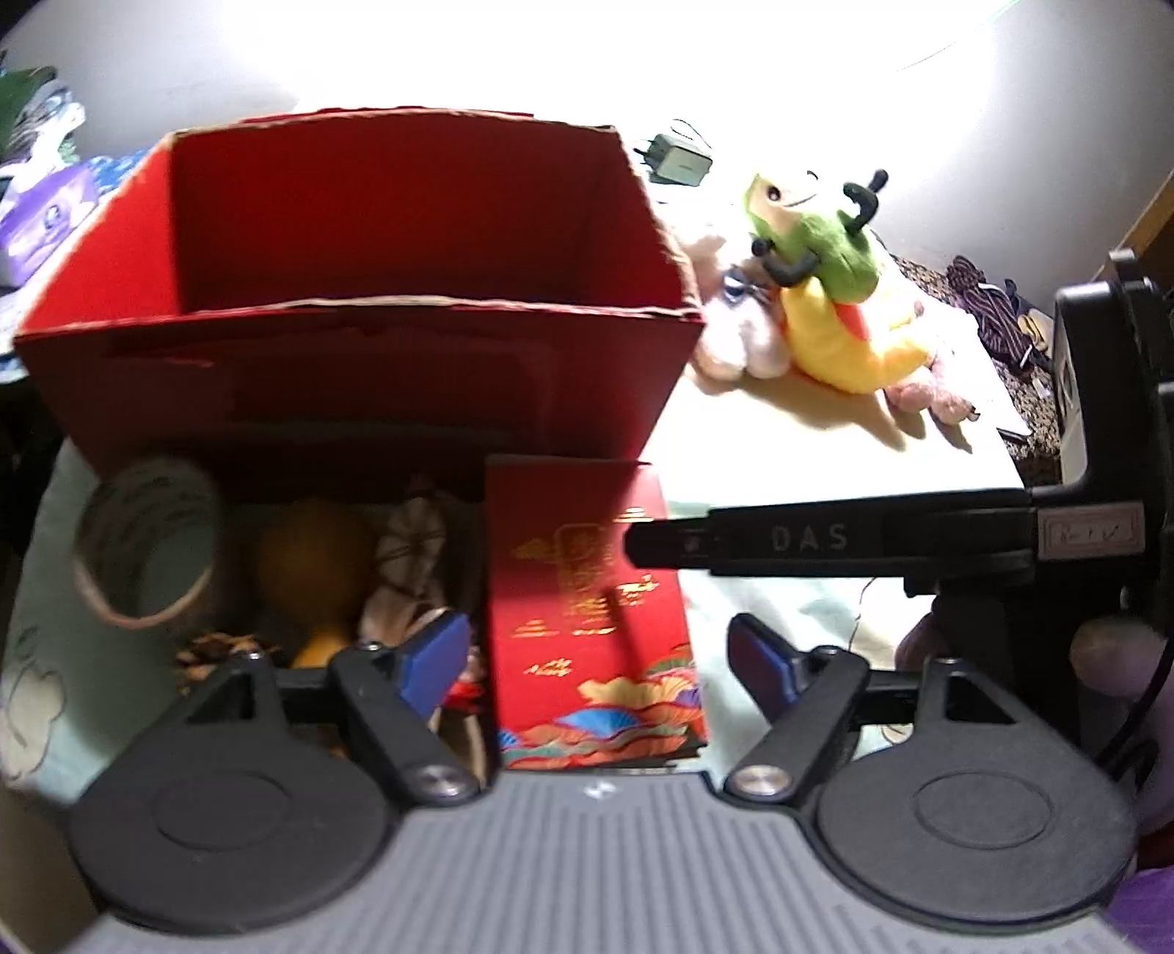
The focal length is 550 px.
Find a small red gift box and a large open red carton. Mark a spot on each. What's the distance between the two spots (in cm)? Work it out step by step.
Small red gift box: at (588, 610), depth ≈ 21.8 cm
Large open red carton: at (367, 367), depth ≈ 17.7 cm
Difference in the image plane ≈ 12.1 cm
Depth difference = 21.8 − 17.7 = 4.1 cm
Total distance = √(difference in the image plane² + depth difference²) = √(12.1² + 4.1²) = 12.8 cm
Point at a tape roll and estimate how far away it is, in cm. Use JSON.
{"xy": [148, 552], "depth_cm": 20.1}
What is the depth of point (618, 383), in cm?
21.8
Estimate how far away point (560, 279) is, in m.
0.376
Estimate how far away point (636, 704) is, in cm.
20.5
